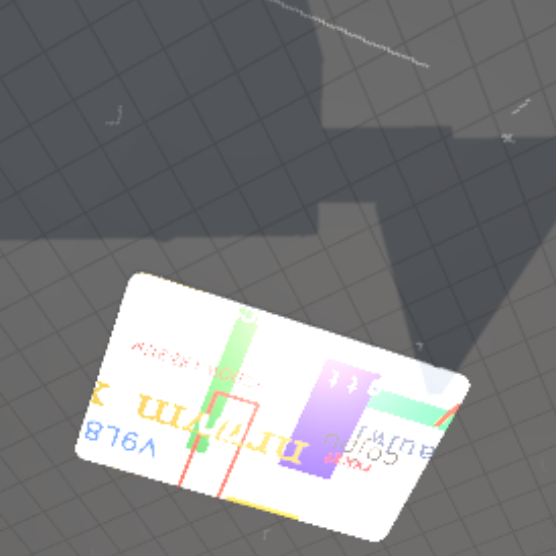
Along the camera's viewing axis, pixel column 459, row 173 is 0.148 m out.
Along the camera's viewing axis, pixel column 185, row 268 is 0.152 m out.
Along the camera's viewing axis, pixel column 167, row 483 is 0.173 m out.
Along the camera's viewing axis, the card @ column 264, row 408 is 0.166 m out.
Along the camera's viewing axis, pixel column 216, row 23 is 0.133 m out.
